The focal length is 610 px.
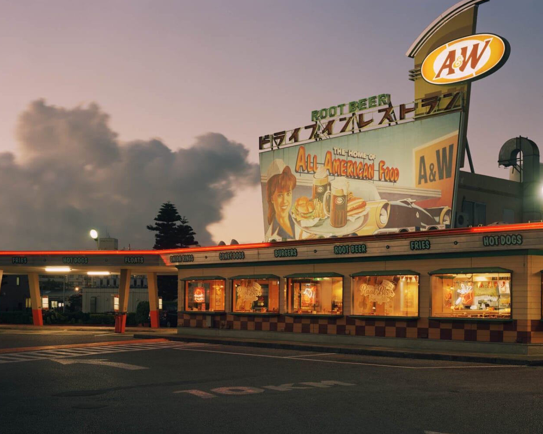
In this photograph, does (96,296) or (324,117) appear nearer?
(324,117)

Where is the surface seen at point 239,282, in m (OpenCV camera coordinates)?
(-1.64, 3.33, 30.82)

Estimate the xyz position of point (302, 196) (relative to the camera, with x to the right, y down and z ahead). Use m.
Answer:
(1.62, -1.06, 31.95)

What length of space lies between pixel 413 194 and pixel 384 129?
11.6 feet

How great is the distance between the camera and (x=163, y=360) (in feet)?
64.4

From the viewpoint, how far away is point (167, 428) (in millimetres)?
9104

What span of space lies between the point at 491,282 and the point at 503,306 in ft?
3.10

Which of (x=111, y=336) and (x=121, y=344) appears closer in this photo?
(x=121, y=344)

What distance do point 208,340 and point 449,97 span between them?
1550cm

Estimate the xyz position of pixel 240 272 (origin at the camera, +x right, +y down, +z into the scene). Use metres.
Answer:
(-1.59, 2.80, 30.83)

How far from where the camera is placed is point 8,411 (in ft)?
35.1

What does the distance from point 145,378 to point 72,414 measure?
4923 mm

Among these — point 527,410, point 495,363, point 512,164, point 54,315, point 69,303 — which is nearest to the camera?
point 527,410

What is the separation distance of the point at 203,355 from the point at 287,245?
8686 millimetres

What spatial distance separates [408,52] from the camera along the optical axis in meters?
30.4

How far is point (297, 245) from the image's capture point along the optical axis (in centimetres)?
2819

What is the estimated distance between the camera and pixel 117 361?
754 inches

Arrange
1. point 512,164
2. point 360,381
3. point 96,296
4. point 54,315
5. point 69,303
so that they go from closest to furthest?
point 360,381 → point 512,164 → point 54,315 → point 96,296 → point 69,303

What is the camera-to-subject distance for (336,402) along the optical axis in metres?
11.4

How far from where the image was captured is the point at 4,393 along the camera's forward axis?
41.8 feet

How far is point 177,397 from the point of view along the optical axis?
12.1 metres

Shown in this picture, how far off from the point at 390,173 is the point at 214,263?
1020 centimetres

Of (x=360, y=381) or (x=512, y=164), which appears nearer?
(x=360, y=381)
